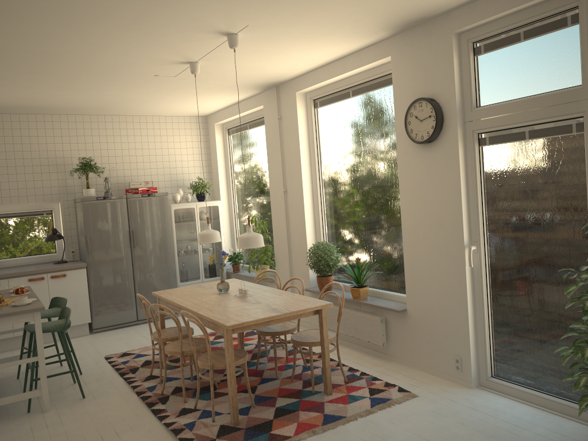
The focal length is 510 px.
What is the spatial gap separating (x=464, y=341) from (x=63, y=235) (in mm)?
5311

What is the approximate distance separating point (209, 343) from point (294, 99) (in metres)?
3.13

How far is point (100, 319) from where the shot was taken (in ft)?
21.6

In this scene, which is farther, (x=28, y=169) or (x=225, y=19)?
(x=28, y=169)

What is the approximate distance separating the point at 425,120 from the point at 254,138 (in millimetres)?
3401

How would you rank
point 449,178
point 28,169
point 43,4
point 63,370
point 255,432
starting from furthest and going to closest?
point 28,169 → point 63,370 → point 449,178 → point 255,432 → point 43,4

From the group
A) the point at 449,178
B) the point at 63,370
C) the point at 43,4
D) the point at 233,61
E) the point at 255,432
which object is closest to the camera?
the point at 43,4

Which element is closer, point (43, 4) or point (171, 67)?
point (43, 4)

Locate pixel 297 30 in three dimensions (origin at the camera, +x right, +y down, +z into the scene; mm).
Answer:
(29, -1462, 3990)

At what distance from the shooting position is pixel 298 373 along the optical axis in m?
4.56

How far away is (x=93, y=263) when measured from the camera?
21.5 ft

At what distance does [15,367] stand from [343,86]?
4542mm

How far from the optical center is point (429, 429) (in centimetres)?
339

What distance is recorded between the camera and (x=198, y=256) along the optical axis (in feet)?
24.1

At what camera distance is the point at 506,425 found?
3356 mm

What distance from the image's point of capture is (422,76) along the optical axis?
4122 mm

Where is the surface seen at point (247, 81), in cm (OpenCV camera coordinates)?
(-52, -151, 568)

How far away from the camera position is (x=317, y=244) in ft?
17.9

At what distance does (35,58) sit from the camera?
4.22 m

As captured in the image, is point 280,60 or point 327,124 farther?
point 327,124

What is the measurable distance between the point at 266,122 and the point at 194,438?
3.96 meters

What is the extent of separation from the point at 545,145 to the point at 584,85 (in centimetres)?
45

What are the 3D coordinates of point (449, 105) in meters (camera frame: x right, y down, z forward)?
(1.20, -0.85, 3.92)
